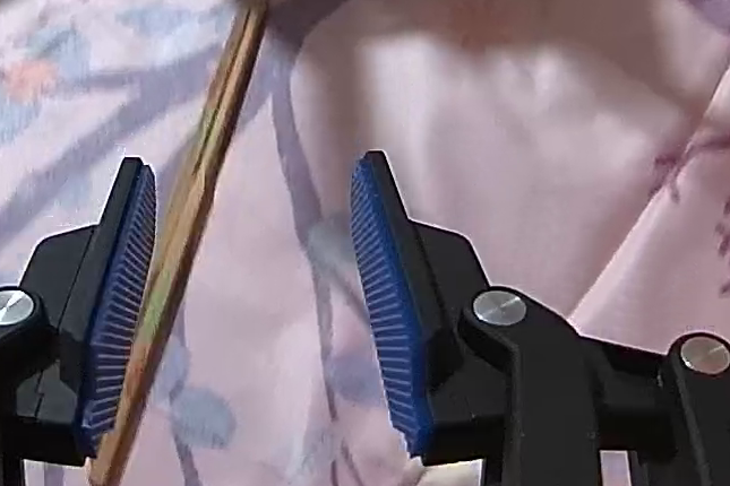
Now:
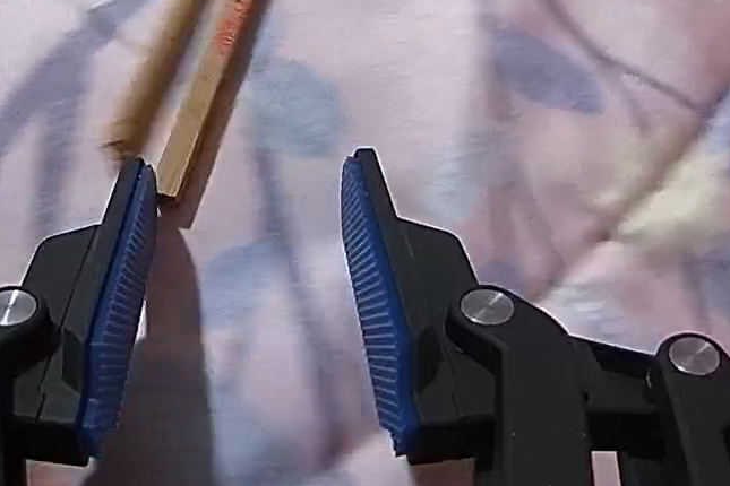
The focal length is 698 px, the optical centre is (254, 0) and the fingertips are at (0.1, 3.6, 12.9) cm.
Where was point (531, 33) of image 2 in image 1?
[356, 355]
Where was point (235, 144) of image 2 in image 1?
[166, 442]
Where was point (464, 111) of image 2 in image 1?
[308, 415]
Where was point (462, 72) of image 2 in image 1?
[307, 389]
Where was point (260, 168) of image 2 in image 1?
[182, 457]
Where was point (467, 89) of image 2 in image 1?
[310, 401]
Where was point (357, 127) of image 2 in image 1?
[242, 429]
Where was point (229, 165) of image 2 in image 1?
[160, 457]
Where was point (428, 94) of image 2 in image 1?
[286, 405]
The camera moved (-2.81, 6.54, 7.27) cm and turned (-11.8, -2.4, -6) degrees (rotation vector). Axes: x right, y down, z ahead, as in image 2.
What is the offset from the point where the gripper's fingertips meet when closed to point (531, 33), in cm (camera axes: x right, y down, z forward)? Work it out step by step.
Match in image 1: (356, 355)
Lens distortion: significant, but it mostly cancels in the depth
With the camera's turn undone = (356, 355) rotated by (11.8, 2.4, 6) degrees = (349, 200)
Disparity in x = 349 - 531 = -182 px
Pixels from centre = 349 - 254 = 95 px
Depth = (focal length · move right - pixels from centre · move ahead) / disparity = (698 · (-2.81) - 95 · 7.27) / (-182) = (-1961.38 - 690.65) / (-182) = -2652.03 / (-182) = 14.6 cm
Right of the camera ≈ 6.1 cm
Down from the camera ≈ 0.7 cm
Offset = (right, down, depth) - fingertips = (6.1, 0.7, 14.6) - (0.1, 3.6, 12.9) = (6.0, -2.9, 1.7) cm
If I closed now, would that point be between the fingertips? no
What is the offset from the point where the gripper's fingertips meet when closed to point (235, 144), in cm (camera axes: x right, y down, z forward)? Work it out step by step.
Match in image 1: (166, 442)
Lens distortion: too large to triangulate
Depth ≈ 13.6 cm
Right of the camera = (x - centre x) · depth / focal length = (235 - 254) · 13.6 / 698 = -0.4 cm
Down from the camera = (y - centre y) · depth / focal length = (144 - 0) · 13.6 / 698 = 2.8 cm
Offset = (right, down, depth) - fingertips = (-0.4, 2.8, 13.6) - (0.1, 3.6, 12.9) = (-0.5, -0.8, 0.7) cm
If I closed now, would that point be between the fingertips? maybe
